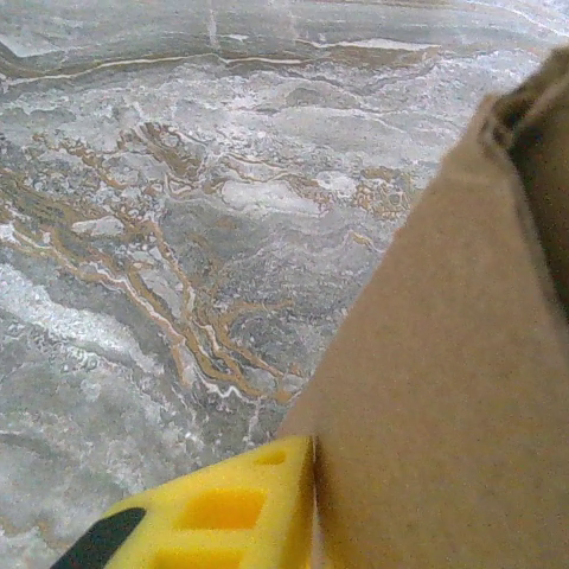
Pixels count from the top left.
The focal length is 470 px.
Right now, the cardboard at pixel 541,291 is 0.06 m from the gripper tips.
